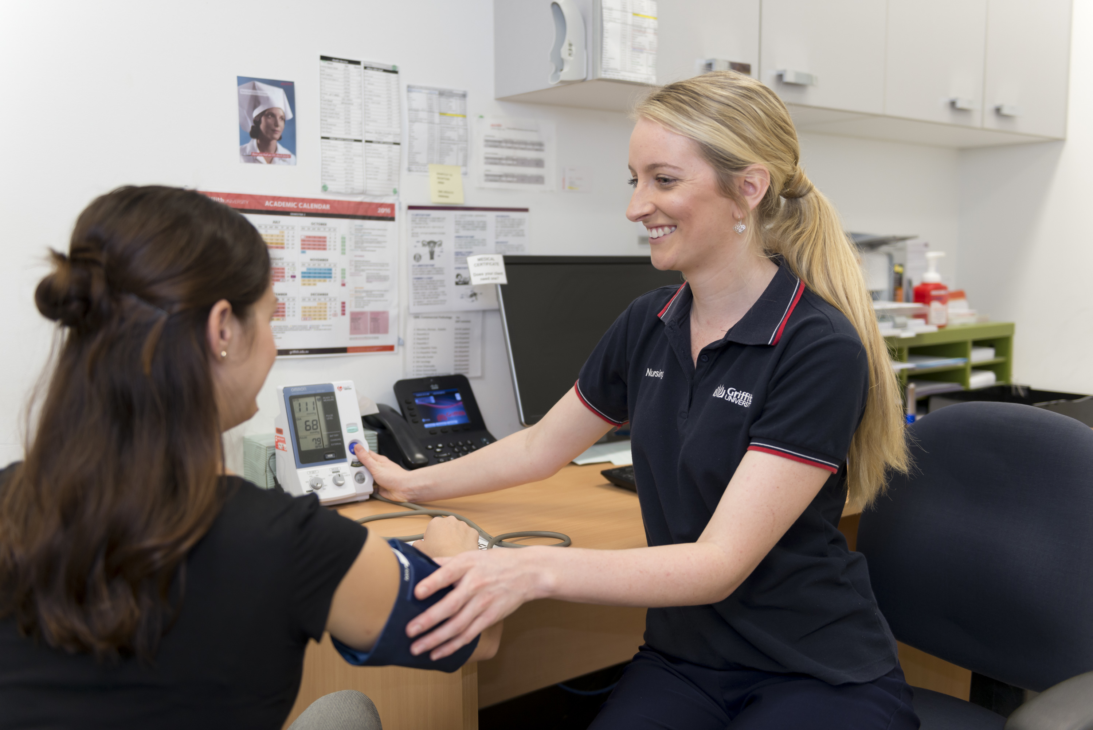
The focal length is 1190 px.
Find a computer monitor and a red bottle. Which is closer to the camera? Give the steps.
Computer monitor: pixel (564, 317), depth ~ 229.3 cm
Red bottle: pixel (933, 292), depth ~ 288.7 cm
Comparison: 229.3 < 288.7
Closer to the camera: computer monitor
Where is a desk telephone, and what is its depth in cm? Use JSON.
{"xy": [430, 422], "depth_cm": 217.4}
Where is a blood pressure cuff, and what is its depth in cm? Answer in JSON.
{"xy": [402, 616], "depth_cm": 131.4}
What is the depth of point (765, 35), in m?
2.274
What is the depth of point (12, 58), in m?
1.841
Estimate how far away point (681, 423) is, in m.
1.655
